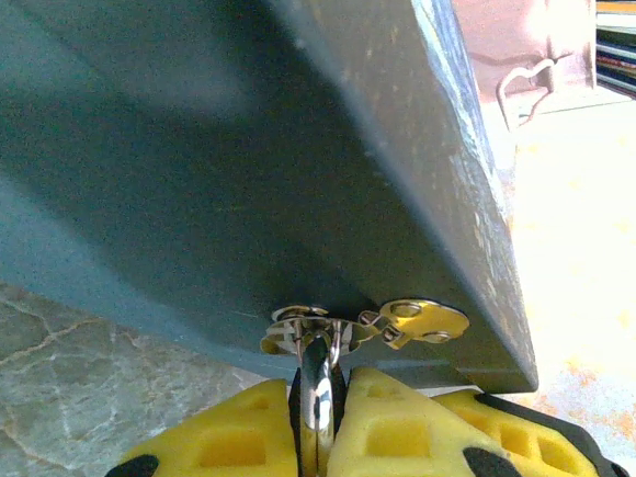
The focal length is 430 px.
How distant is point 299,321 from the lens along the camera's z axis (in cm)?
7.7

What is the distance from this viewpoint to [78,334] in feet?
0.379

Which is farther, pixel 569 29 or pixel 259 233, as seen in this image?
pixel 569 29

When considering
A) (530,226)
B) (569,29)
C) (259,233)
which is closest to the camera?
(259,233)

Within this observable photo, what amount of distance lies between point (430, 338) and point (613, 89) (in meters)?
0.235

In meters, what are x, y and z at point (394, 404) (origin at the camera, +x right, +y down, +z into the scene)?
(0.014, 0.029, 0.076)

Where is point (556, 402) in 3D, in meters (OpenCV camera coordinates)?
(0.348, 0.240, 0.623)

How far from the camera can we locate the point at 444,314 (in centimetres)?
7.1

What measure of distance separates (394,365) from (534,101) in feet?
0.673

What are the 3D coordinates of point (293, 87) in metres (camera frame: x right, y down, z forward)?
(-0.002, -0.012, 0.034)

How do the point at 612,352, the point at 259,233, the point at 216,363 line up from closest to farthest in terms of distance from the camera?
the point at 259,233, the point at 216,363, the point at 612,352

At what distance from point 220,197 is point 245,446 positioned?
46mm

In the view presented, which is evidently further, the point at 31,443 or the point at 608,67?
the point at 608,67

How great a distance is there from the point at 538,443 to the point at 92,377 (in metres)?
0.129

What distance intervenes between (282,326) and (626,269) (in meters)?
0.717

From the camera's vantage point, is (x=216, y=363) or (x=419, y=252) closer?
(x=419, y=252)

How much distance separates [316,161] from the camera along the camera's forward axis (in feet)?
0.136

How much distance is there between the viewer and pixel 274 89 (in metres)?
0.035

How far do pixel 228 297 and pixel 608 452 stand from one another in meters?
0.702

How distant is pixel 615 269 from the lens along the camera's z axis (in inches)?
25.01

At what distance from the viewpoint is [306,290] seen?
0.068 meters

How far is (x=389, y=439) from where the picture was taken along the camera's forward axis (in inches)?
2.81

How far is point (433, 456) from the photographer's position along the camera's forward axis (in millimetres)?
61
